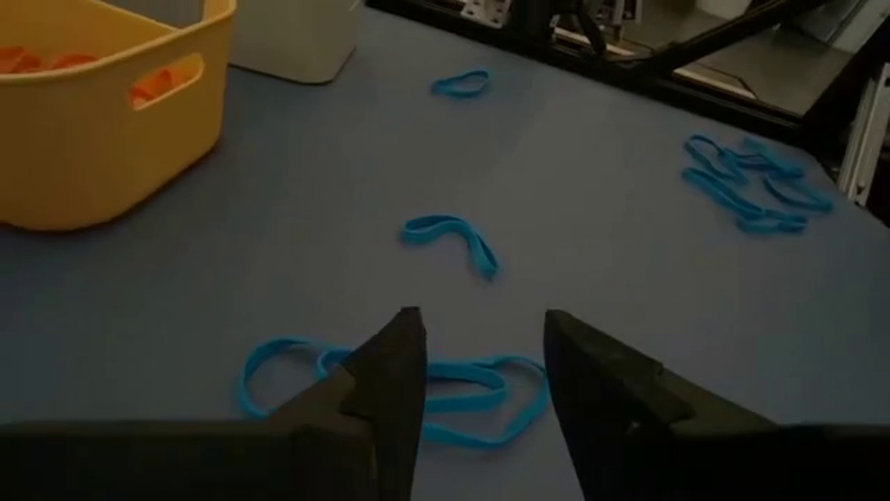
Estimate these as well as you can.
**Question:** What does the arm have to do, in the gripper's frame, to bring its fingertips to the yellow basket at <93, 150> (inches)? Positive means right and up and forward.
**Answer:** (-5.9, 1.3, 3.2)

